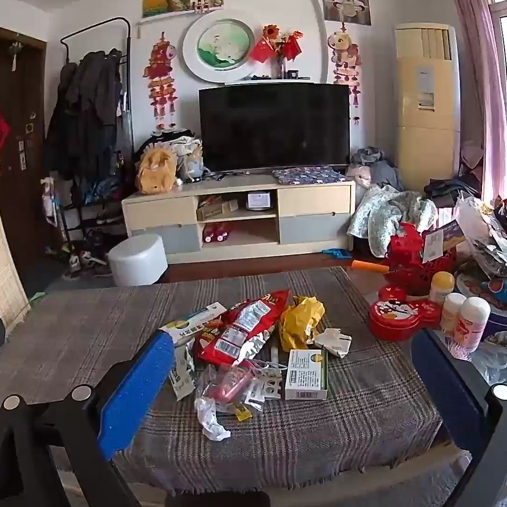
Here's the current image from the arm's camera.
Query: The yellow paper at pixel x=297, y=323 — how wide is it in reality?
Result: approx. 7.1 cm
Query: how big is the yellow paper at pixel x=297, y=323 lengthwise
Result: approx. 11.3 cm
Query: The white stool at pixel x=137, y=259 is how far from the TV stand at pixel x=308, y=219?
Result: approx. 102.9 cm
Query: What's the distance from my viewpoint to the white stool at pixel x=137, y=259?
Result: approx. 137.1 cm
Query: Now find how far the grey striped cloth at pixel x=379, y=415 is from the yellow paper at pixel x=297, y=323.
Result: approx. 22.0 cm
